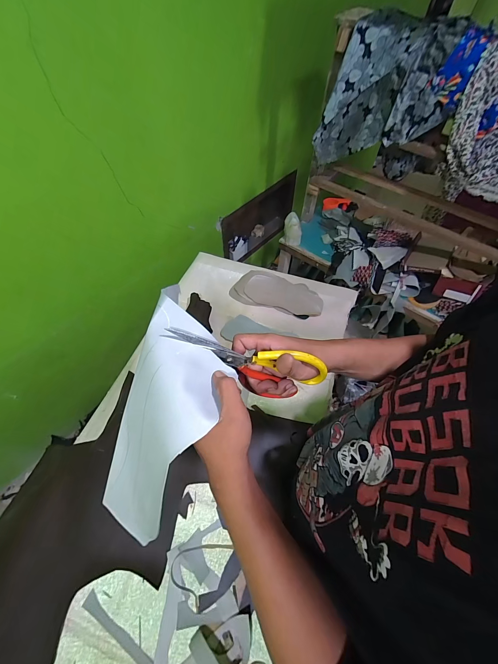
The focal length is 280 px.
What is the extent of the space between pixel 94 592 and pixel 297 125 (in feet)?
5.644

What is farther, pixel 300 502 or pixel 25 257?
pixel 25 257

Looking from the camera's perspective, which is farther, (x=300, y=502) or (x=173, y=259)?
(x=173, y=259)

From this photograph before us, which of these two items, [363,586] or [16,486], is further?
[16,486]

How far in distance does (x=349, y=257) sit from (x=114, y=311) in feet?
3.424

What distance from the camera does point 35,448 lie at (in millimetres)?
1236

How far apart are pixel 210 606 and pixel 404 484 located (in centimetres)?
55.7

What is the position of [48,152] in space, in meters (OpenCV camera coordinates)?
(-0.538, -0.481, 0.744)

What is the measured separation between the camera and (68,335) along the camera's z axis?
3.677ft

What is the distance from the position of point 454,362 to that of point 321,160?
1030 millimetres

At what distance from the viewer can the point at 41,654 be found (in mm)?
504

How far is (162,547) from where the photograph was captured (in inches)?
23.42

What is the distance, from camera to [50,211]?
857 mm

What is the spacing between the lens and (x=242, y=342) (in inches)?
15.14

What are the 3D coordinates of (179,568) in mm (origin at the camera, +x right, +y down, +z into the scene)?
(-145, 490, 582)

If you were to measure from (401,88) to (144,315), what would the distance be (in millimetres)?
1231

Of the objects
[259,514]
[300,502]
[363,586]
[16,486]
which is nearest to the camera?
[363,586]

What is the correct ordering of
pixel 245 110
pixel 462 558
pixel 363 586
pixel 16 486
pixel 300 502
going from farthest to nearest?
1. pixel 16 486
2. pixel 245 110
3. pixel 300 502
4. pixel 363 586
5. pixel 462 558

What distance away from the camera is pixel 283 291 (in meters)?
0.945

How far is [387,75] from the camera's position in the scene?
764 millimetres

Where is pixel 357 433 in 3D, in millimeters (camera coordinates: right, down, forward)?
(127, 118, 330)

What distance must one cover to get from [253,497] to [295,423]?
18.21 inches

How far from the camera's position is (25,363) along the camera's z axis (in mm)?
1033
